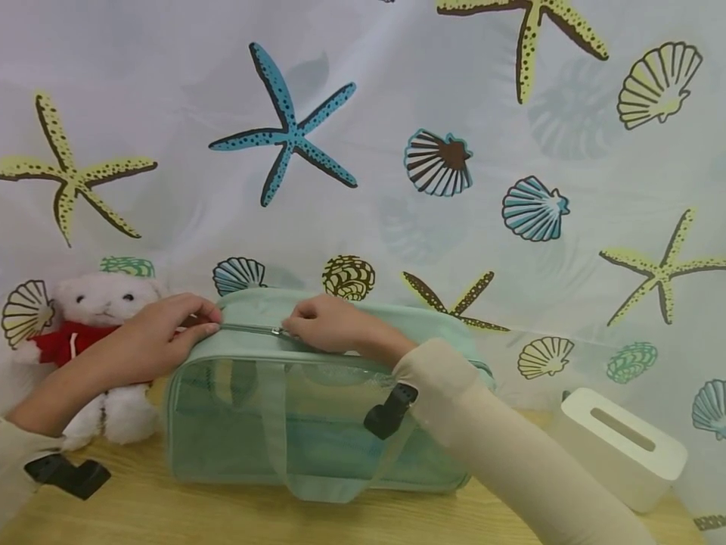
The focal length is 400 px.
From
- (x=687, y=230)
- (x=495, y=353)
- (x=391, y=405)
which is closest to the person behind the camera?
(x=391, y=405)

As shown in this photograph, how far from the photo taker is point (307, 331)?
1.333ft

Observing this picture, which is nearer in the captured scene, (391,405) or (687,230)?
(391,405)

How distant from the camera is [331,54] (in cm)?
47.9

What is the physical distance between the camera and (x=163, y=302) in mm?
415

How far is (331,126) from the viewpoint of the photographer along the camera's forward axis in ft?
1.678

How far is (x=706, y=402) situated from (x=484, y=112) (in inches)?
22.65

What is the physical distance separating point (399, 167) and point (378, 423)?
352mm

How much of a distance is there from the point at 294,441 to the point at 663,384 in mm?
632

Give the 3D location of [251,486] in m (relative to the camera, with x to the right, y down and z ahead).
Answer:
(-0.140, 0.302, 0.532)

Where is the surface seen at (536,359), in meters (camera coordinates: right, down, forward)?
(0.305, 0.169, 0.679)

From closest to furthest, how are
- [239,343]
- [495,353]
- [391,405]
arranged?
1. [391,405]
2. [239,343]
3. [495,353]

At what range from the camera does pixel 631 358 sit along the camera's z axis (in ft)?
2.132

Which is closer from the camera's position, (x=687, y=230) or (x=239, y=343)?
(x=239, y=343)

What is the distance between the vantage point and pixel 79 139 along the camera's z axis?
0.528 metres

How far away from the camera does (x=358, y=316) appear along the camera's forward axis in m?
0.401

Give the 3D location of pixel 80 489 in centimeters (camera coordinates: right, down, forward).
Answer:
(-24.1, 20.7, 37.5)

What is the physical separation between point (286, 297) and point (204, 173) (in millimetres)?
233

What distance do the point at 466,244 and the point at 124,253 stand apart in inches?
20.79

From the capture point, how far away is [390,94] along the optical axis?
1.595 feet

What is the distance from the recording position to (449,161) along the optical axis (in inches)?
20.62

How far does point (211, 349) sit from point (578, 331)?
1.819 ft
